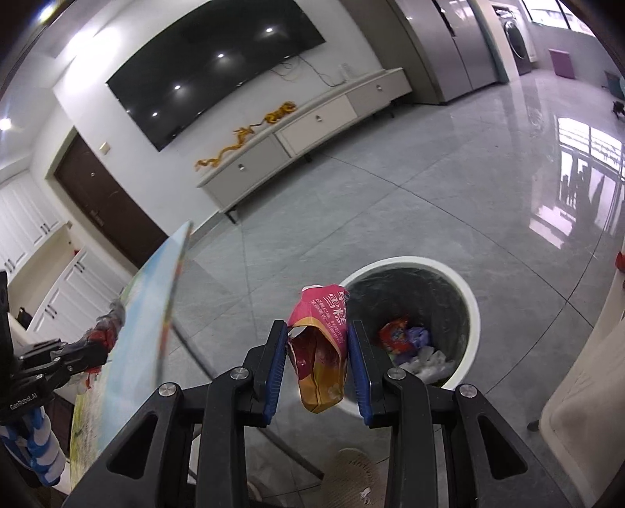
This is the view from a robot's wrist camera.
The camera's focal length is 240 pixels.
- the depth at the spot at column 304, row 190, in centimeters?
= 142
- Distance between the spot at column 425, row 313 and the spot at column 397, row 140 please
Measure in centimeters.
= 126
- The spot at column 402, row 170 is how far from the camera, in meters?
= 1.03
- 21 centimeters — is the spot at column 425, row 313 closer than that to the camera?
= No
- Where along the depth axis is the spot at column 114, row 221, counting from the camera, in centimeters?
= 206
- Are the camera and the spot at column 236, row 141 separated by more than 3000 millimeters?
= No
